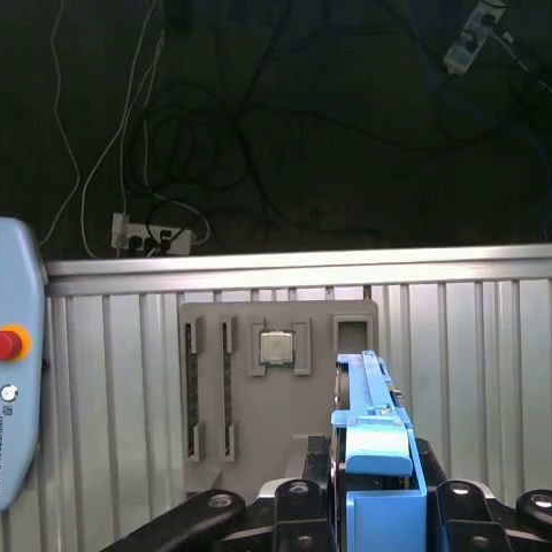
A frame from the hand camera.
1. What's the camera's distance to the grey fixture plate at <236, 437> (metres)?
That's 0.469 metres.
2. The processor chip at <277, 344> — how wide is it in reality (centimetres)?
Looks like 3.4 centimetres.
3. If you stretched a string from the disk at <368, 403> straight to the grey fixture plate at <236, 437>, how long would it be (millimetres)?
Around 355 millimetres, point to point.
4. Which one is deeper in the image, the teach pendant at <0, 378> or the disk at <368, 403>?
The teach pendant, it's more distant.
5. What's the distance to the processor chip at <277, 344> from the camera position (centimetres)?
Depth: 46.6 centimetres.
